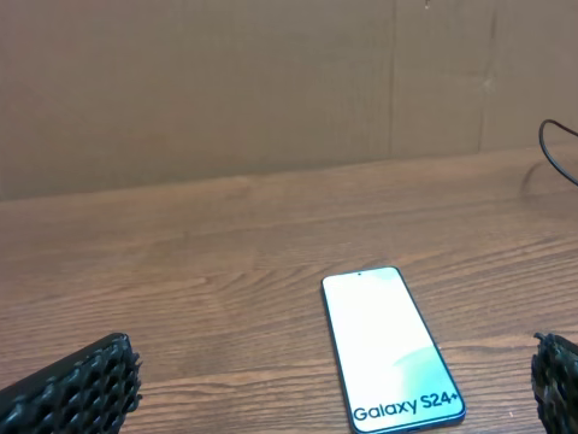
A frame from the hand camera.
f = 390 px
depth at the spot at pixel x=378, y=109: 58.3 cm
measured depth of the spot at pixel x=494, y=177: 51.9 cm
the spot at pixel x=423, y=263 to the spot at pixel x=279, y=183 dist: 26.9 cm
lens-to-spot at pixel x=117, y=393 distance: 9.3 cm
